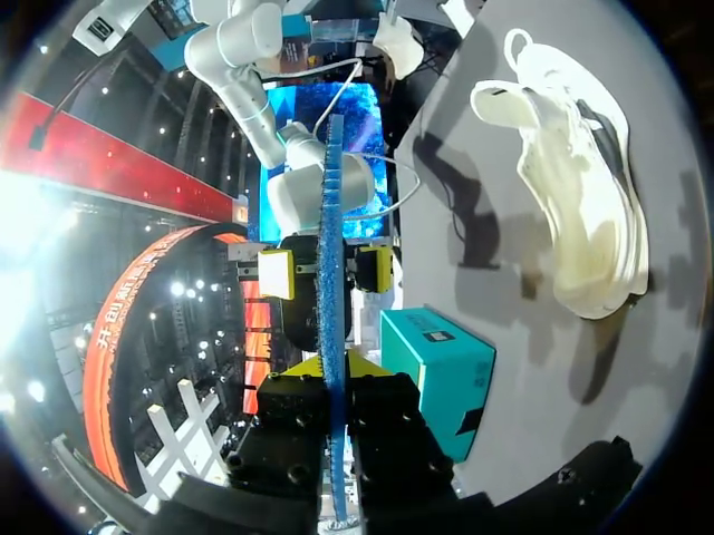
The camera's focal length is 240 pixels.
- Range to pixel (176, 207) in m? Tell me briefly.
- Judging by eye, pixel (176, 207) is 3.34 m from the camera.
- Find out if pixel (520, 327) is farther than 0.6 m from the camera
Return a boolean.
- false
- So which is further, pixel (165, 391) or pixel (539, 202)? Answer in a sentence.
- Of pixel (165, 391) and pixel (539, 202), the one with the larger depth is pixel (165, 391).
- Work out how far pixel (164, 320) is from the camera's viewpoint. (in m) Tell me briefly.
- Pixel (164, 320) sits 3.31 m from the camera.
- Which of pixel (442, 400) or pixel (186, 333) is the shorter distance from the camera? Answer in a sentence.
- Of pixel (186, 333) and pixel (442, 400), the one nearer the lens is pixel (442, 400).
